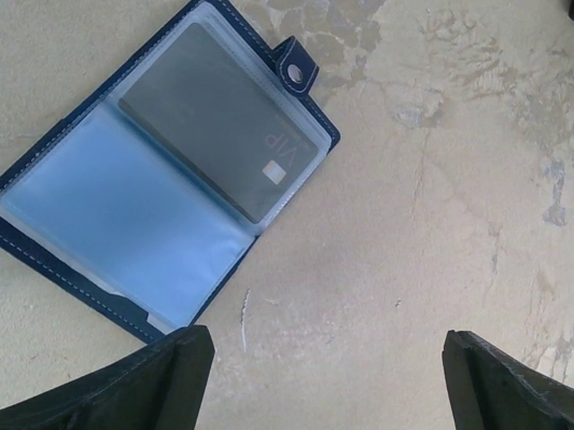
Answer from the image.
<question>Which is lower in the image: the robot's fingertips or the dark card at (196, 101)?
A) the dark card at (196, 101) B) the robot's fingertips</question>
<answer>B) the robot's fingertips</answer>
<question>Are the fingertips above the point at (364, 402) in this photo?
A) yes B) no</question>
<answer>A) yes</answer>
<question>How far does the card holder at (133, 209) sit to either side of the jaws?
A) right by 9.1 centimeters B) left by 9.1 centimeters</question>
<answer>B) left by 9.1 centimeters</answer>
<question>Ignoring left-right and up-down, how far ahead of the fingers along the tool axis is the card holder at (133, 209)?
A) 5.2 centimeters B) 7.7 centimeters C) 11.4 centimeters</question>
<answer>B) 7.7 centimeters</answer>
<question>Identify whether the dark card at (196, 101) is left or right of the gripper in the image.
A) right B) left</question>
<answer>B) left</answer>
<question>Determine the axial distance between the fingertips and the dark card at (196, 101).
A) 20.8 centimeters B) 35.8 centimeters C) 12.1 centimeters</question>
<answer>C) 12.1 centimeters</answer>
